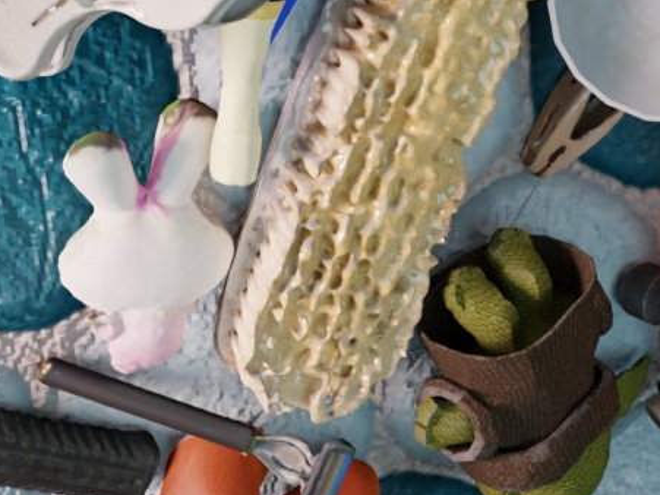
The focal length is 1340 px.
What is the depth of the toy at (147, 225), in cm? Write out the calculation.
Opposite edges: (168, 106), (166, 360)
True size ≈ 11.0 cm
Size in pixels = √((168 − 166)² + (360 − 106)²) = 254 px
Depth = focal length × true size ÷ size in pixels = 1340 × 11.0 ÷ 254 = 58.0 cm
